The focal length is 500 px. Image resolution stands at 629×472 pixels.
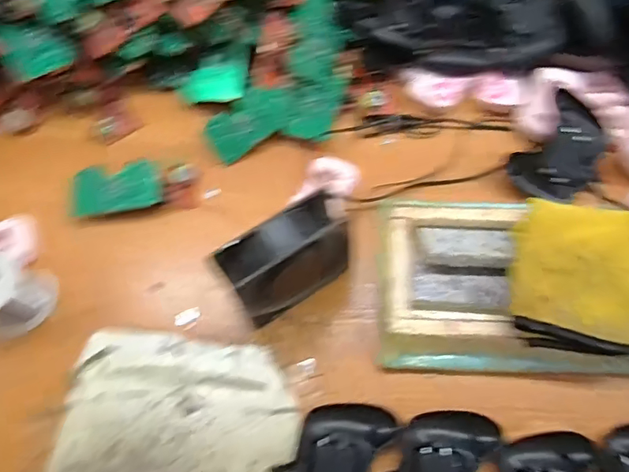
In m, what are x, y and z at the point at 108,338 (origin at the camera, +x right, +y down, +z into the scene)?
(-0.197, 0.099, 0.508)

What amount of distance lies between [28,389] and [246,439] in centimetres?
26.0

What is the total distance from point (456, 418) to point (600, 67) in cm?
49.9

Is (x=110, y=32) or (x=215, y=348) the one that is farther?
(x=110, y=32)

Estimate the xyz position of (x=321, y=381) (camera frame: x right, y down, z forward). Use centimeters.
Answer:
(0.9, 13.7, 47.4)

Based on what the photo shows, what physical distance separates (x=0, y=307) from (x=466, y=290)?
0.429 metres

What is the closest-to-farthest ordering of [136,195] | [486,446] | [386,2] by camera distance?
[486,446], [136,195], [386,2]

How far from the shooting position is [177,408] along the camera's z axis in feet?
1.562

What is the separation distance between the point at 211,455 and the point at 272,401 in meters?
0.069

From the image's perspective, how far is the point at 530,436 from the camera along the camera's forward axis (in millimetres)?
433

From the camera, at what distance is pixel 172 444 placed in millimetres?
464

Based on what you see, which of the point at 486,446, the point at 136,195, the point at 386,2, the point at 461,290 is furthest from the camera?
the point at 386,2

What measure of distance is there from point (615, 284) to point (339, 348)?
264mm

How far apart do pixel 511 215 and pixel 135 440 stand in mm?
411

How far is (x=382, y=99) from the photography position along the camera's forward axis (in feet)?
1.920

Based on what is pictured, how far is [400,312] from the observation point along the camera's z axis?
458mm

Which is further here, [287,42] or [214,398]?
[287,42]

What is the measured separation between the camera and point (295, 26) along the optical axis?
0.609 m

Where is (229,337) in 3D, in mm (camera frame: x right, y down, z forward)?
(-81, 99, 501)

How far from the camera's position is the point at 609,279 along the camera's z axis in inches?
17.10

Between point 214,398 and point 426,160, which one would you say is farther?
point 426,160

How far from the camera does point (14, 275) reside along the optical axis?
0.481 meters

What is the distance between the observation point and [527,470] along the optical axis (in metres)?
0.423
